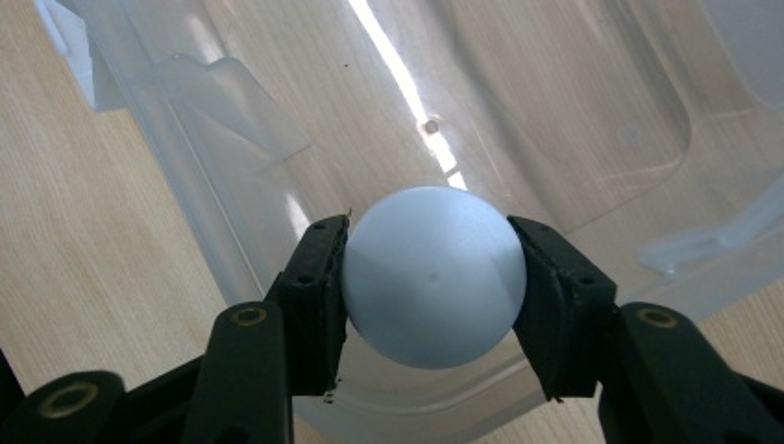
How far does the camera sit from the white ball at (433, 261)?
roughly 8.4 centimeters
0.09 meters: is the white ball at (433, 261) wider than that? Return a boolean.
false
